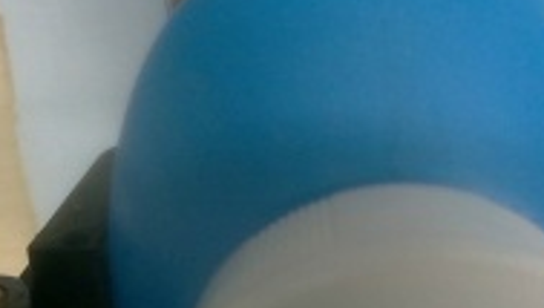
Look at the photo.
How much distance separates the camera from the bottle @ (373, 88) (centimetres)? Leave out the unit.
8.0
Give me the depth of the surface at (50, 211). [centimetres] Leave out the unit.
41.1
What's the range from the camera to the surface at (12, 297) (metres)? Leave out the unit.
0.086
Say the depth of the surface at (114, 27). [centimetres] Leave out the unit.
37.3
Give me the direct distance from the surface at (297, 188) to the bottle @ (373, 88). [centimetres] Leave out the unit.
1.6
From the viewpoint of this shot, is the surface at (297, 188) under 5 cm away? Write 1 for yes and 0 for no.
0
